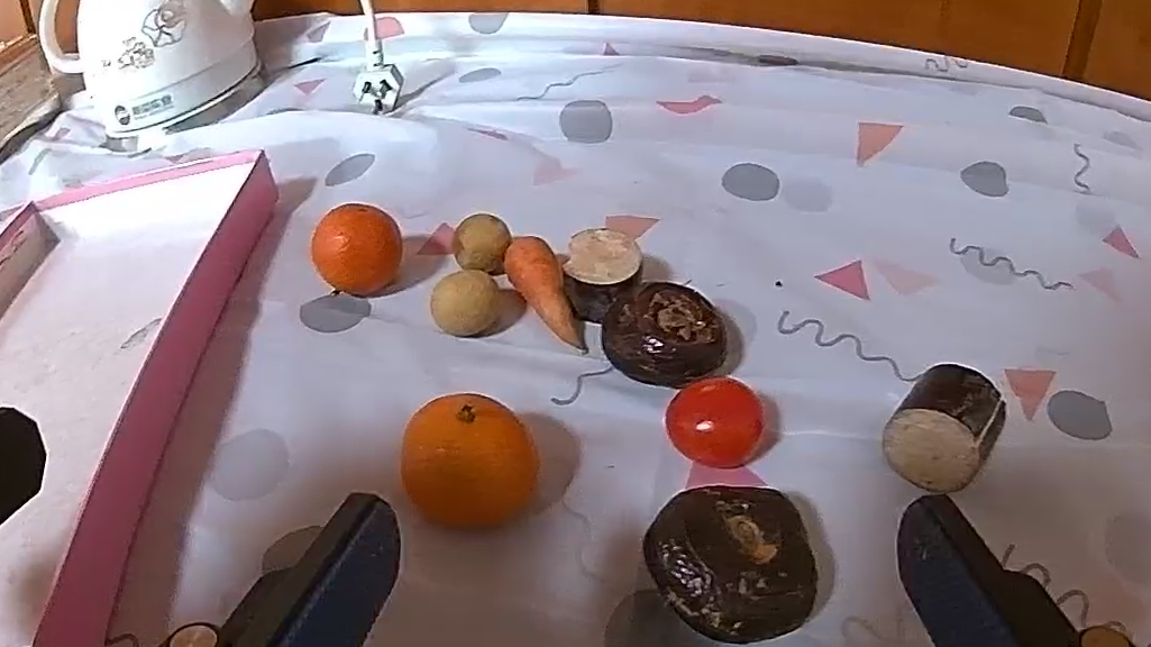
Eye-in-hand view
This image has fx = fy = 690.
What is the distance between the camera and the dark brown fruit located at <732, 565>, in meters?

Depth: 0.158 meters.

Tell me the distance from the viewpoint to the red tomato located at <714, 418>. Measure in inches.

It's roughly 8.2 inches from the lens.

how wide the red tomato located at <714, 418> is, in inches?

I'd put it at 1.2 inches.

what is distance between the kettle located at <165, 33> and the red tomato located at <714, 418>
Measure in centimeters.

45.9 centimeters

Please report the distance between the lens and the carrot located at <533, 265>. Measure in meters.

About 0.271 meters.

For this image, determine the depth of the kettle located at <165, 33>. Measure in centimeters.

The camera is 37.8 centimeters from the kettle located at <165, 33>.

